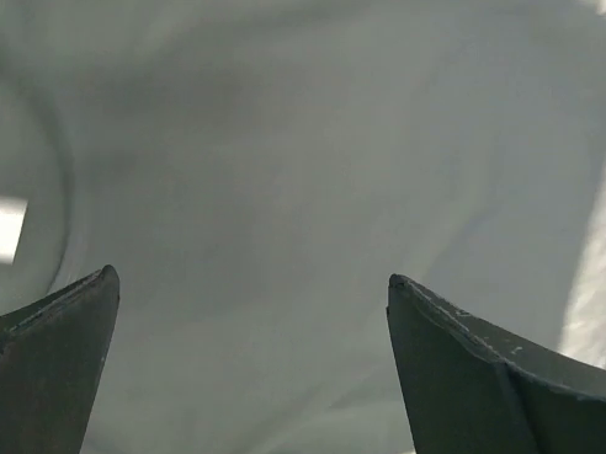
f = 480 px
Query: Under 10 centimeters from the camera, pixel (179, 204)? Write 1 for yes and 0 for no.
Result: 0
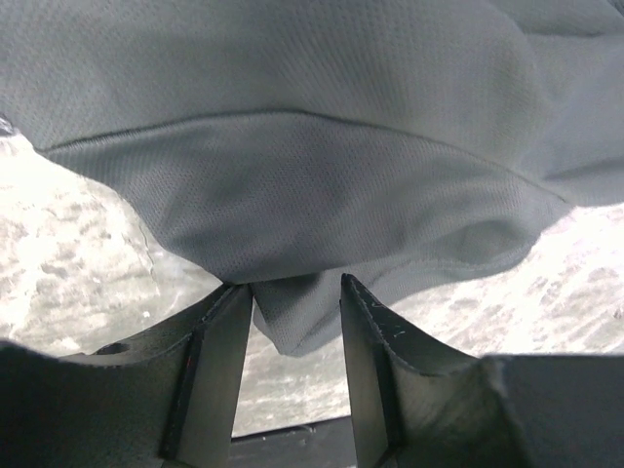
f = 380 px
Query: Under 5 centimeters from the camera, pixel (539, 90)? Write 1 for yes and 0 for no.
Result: 0
